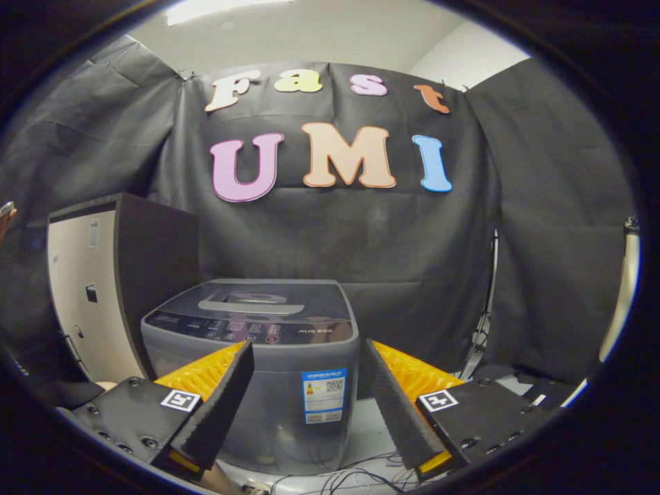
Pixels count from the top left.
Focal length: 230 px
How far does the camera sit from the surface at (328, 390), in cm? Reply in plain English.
Somewhere near 25.3 cm.

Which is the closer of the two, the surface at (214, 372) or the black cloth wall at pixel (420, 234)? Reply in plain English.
The surface at (214, 372) is nearer.

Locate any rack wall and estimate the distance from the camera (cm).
This photo doesn't show any rack wall.

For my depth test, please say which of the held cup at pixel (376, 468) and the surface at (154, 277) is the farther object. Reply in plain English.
I'd need a view that shows the held cup, and this one doesn't.

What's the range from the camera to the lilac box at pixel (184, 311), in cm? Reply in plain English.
I'd need a view that shows the lilac box, and this one doesn't.

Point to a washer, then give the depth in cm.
(260, 355), 24.3 cm

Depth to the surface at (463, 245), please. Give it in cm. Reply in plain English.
Roughly 81.2 cm.

